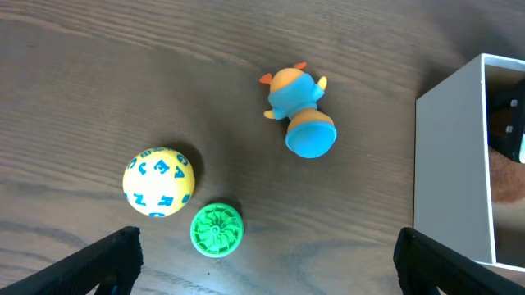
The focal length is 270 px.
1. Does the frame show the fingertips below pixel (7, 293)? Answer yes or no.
no
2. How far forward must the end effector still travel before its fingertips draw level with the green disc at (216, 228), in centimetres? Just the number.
12.6
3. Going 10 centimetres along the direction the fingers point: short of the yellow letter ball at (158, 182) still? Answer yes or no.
yes
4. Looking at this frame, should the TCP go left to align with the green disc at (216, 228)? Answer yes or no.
yes
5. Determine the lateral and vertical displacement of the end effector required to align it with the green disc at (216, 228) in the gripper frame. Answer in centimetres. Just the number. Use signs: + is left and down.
(+4.6, +11.1)
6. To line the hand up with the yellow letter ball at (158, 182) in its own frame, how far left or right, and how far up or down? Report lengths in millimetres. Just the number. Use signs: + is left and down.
(+92, +57)
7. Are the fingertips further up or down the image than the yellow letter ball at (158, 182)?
down
